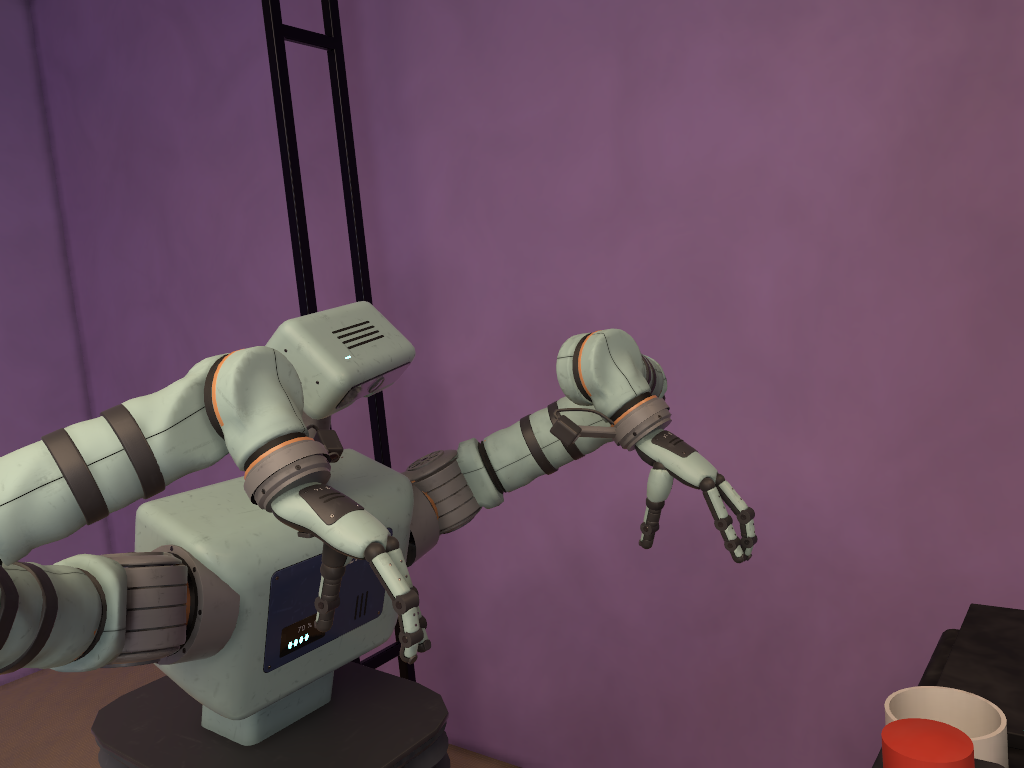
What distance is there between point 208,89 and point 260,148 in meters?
0.328

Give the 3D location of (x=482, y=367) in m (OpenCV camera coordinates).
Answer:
(-0.078, -0.044, 2.153)

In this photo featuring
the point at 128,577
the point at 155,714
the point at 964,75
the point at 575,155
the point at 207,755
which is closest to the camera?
the point at 128,577

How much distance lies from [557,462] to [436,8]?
1455 millimetres

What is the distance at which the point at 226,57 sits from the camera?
8.547 feet

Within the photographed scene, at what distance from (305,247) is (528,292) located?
1.815ft

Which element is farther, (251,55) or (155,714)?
(251,55)

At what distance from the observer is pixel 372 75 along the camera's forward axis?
7.356 feet

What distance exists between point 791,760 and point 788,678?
0.189 metres

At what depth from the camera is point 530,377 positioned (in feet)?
6.772

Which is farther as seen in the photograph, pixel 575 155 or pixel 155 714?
pixel 575 155

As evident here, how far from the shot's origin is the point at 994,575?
1498 millimetres

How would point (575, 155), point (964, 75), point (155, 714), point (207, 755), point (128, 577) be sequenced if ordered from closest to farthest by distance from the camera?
point (128, 577) < point (207, 755) < point (155, 714) < point (964, 75) < point (575, 155)

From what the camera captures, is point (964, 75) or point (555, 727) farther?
point (555, 727)

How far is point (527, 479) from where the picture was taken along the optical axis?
1.137 meters

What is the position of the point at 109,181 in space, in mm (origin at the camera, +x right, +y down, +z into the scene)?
(-1543, -776, 3126)

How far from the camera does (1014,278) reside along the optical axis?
1.415m

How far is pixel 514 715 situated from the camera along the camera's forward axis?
7.407ft

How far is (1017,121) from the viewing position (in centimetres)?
138.1

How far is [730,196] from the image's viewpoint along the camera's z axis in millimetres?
1693

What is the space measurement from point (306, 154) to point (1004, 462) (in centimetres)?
197.5

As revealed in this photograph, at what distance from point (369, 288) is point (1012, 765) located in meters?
1.532

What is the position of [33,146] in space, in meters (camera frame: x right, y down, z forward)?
(-1.939, -0.963, 3.306)
